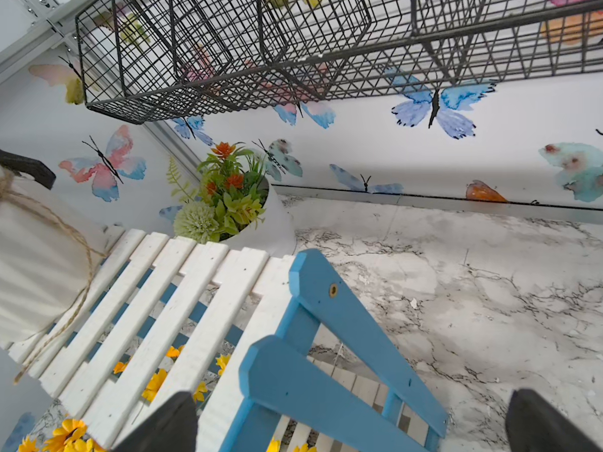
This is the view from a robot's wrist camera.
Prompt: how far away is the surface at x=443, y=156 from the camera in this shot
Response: It's 45.0 cm away.

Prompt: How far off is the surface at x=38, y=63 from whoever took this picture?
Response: Approximately 66.3 cm.

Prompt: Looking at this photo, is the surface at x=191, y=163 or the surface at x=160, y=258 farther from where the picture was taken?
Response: The surface at x=191, y=163 lies farther out.

